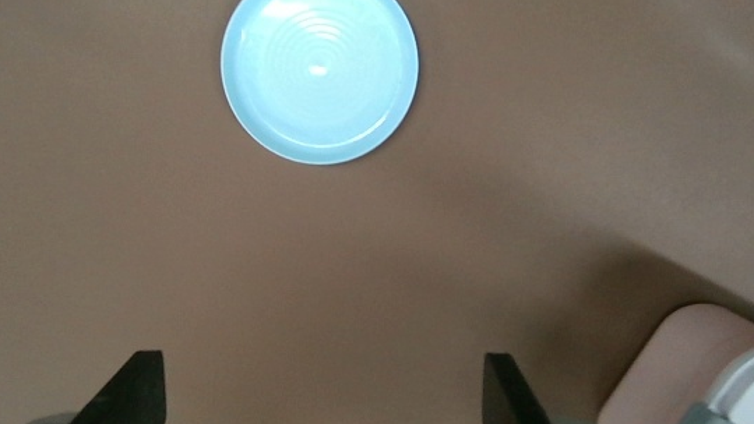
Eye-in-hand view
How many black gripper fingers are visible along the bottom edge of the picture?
Two
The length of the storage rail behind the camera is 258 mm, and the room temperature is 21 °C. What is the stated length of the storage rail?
The stated length of the storage rail is 258 mm.
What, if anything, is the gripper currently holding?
Nothing
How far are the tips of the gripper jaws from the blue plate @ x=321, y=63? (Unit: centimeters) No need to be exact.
39 cm
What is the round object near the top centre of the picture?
A light blue plate
